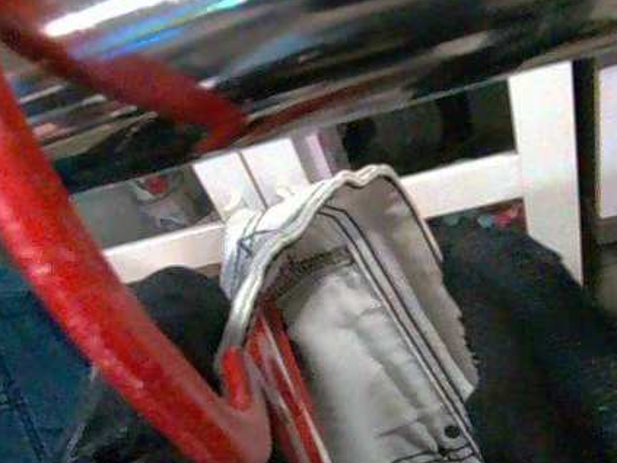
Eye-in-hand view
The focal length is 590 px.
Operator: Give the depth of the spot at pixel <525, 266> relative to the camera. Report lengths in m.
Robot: 0.080 m
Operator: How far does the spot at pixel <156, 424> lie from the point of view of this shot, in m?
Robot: 0.055 m
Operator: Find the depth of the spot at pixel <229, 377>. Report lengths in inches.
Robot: 2.7 in
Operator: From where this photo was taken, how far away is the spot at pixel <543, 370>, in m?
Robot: 0.064 m
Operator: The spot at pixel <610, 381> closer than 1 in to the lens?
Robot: no
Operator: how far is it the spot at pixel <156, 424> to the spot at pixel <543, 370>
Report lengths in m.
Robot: 0.041 m
